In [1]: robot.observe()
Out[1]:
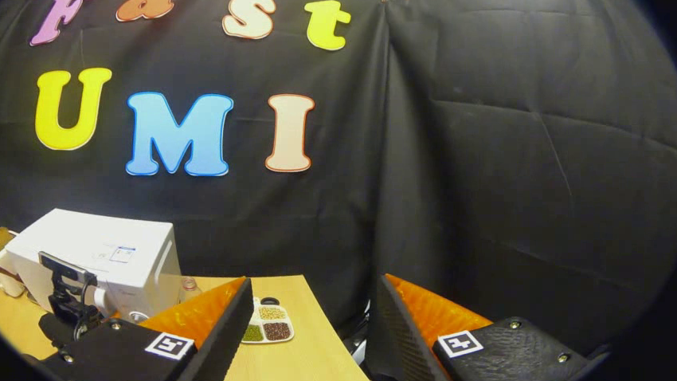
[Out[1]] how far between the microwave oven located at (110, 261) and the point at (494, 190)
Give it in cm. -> 89.5 centimetres
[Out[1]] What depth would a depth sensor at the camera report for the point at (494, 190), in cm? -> Roughly 58.2 centimetres.
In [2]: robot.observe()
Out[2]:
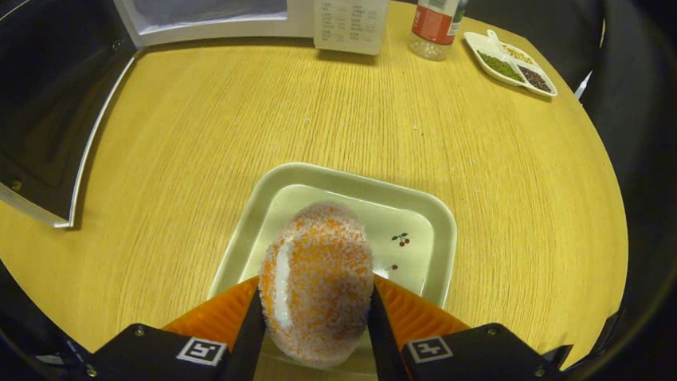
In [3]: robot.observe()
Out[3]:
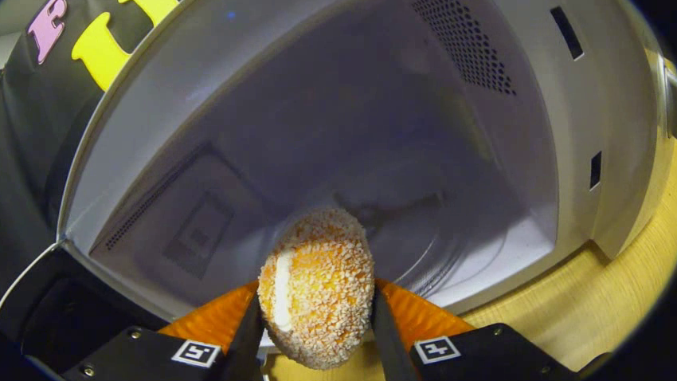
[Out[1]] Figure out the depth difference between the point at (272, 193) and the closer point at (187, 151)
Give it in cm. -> Around 14.4 centimetres, I think.
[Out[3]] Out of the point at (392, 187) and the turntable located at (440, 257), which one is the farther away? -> The point at (392, 187) sits farther back.
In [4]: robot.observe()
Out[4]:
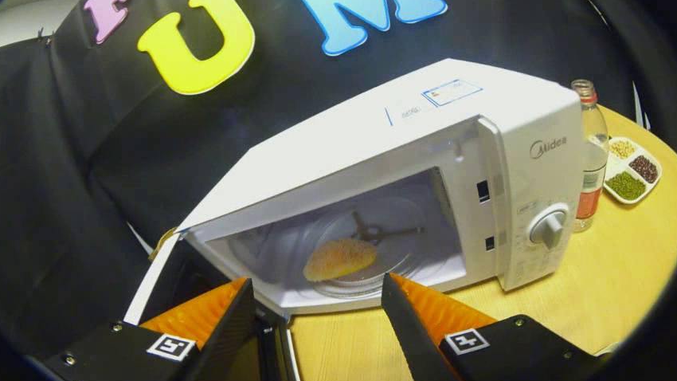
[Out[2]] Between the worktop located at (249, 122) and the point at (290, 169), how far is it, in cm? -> That's roughly 8.3 centimetres.
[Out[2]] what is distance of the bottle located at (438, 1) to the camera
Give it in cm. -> The bottle located at (438, 1) sits about 20.0 centimetres away.
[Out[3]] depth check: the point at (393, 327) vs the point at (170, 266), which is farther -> The point at (170, 266) is the more distant one.
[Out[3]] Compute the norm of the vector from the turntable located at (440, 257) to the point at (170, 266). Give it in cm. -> I'd say 23.0 centimetres.
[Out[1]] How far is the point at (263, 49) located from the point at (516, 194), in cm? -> I get 89.4 centimetres.
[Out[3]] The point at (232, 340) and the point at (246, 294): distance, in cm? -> It comes to 4.3 centimetres.
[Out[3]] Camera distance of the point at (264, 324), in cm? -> The depth is 10.6 centimetres.
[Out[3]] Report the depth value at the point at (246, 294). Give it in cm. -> Estimated at 11.7 centimetres.
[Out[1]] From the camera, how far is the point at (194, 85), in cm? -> Its depth is about 61.8 centimetres.
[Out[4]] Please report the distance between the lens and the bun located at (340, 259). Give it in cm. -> Approximately 37.1 centimetres.
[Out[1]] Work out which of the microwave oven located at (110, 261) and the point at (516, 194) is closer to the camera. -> Going with the microwave oven located at (110, 261).
